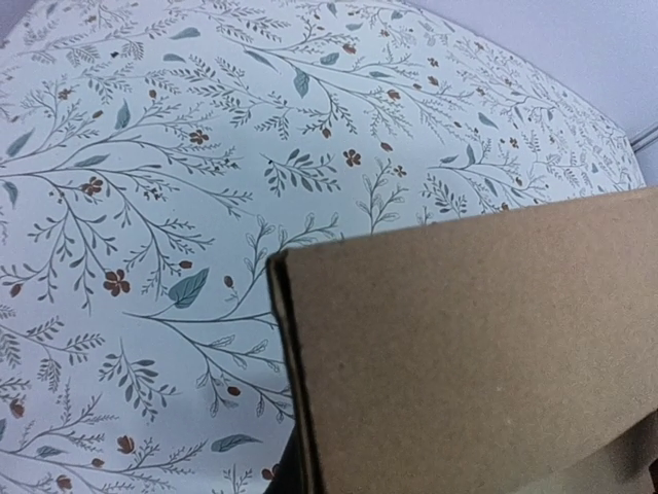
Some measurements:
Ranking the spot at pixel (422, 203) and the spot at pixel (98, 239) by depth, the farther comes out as the spot at pixel (422, 203).
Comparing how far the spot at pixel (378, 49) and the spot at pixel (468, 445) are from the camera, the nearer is the spot at pixel (468, 445).
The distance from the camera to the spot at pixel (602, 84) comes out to 50.1 centimetres.
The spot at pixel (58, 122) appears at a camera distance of 22.0 centimetres.
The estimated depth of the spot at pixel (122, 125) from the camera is 23.8 centimetres.
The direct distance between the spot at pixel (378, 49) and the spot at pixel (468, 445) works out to 40.9 centimetres.
